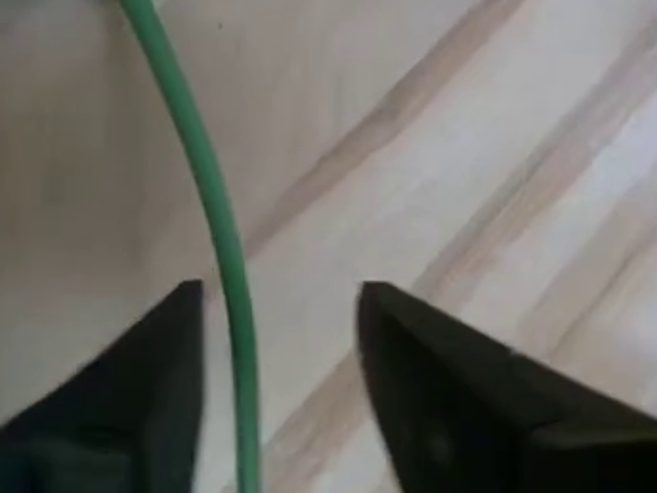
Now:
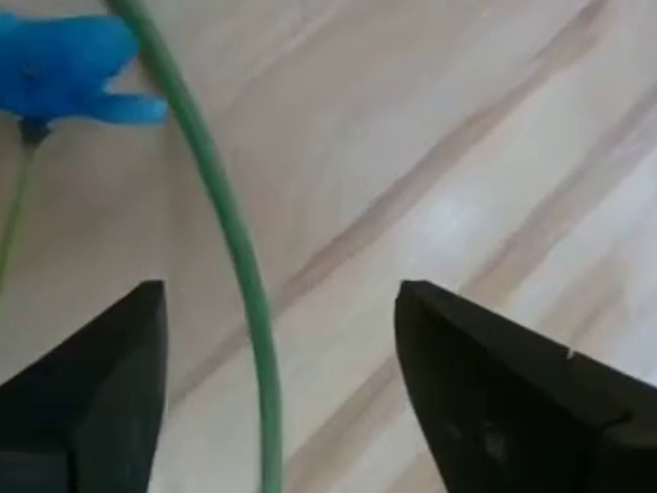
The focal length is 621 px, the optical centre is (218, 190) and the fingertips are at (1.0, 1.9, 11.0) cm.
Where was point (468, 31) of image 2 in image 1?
out of view
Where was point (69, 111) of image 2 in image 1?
out of view
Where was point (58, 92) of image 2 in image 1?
out of view
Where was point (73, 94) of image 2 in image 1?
out of view
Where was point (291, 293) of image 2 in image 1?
[283, 211]
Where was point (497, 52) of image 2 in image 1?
out of view
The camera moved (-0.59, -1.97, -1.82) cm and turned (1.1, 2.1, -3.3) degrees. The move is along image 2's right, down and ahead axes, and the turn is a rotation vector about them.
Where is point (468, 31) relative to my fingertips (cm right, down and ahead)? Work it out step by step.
Same point in image 1: out of view, so can't triangulate
Depth ~ 15.5 cm
Right of the camera = (x - centre x) * depth / focal length = (468 - 218) * 15.5 / 621 = 6.2 cm
Down from the camera = (y - centre y) * depth / focal length = (31 - 190) * 15.5 / 621 = -4.0 cm
Offset = (right, down, depth) - fingertips = (6.2, -4.0, 15.5) - (1.0, 1.9, 11.0) = (5.2, -5.9, 4.5) cm
Would the fingertips close on that exact spot? no
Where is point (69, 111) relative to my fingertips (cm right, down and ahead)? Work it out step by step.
Same point in image 1: out of view, so can't triangulate
Depth ~ 10.3 cm
Right of the camera = (x - centre x) * depth / focal length = (69 - 218) * 10.3 / 621 = -2.5 cm
Down from the camera = (y - centre y) * depth / focal length = (111 - 190) * 10.3 / 621 = -1.3 cm
Offset = (right, down, depth) - fingertips = (-2.5, -1.3, 10.3) - (1.0, 1.9, 11.0) = (-3.5, -3.2, -0.7) cm
Would the fingertips close on that exact spot? no
